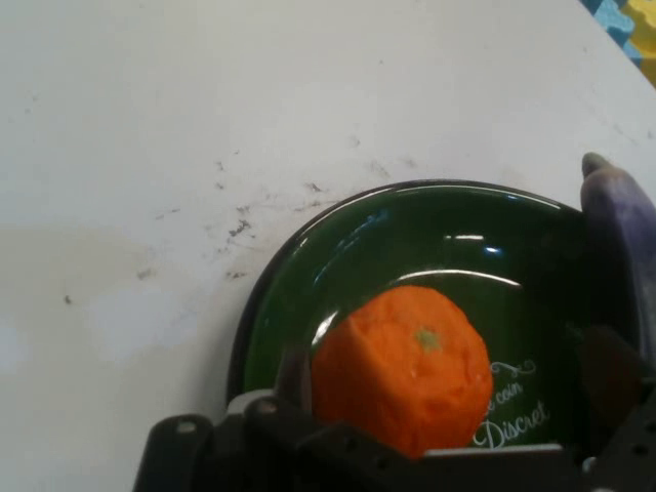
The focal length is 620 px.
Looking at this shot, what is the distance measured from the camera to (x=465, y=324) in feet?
0.718

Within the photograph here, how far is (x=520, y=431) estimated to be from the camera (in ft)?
0.824

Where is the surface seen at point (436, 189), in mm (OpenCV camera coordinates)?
(50, -26, 287)

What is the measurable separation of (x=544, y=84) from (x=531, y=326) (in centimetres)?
21.6

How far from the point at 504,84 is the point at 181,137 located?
22.5 cm

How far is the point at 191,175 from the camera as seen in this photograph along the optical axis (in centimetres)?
30.0

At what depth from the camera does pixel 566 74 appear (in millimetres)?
447

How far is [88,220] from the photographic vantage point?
0.269 m

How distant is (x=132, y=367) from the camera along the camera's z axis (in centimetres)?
23.2

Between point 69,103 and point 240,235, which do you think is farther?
point 69,103

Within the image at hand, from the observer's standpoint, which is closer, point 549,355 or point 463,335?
point 463,335

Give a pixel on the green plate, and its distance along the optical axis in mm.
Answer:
(308, 297), 251 mm

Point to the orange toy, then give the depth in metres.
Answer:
[406,369], 0.199 metres

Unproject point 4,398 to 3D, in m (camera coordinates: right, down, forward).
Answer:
(-0.111, 0.053, 0.214)

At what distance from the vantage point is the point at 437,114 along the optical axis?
380mm

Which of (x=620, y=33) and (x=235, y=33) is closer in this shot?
(x=235, y=33)

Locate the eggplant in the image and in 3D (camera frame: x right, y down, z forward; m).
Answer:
[615,241], at (0.122, -0.002, 0.265)

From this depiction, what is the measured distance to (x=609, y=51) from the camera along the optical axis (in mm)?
485

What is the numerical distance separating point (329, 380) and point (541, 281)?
0.130 meters

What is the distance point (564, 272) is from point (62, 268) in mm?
221
